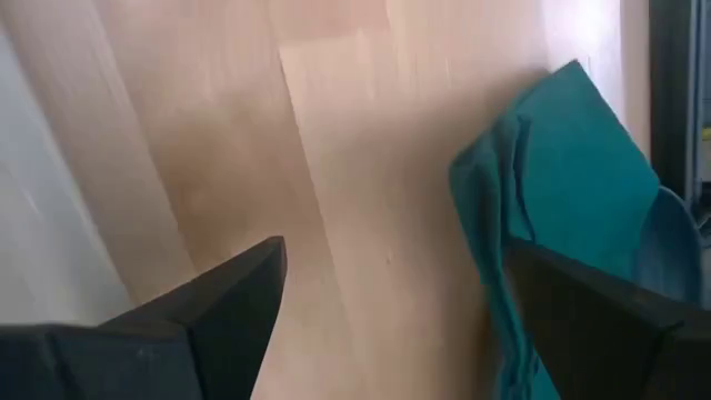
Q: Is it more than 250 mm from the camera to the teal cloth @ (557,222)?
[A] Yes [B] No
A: [B]
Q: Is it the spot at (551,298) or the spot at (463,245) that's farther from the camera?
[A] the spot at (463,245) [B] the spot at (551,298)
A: [A]
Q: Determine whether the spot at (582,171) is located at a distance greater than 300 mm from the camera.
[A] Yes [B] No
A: [B]
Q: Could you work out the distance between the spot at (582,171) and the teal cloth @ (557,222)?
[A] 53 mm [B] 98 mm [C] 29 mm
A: [C]
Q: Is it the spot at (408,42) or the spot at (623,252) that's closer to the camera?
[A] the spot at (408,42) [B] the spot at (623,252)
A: [A]
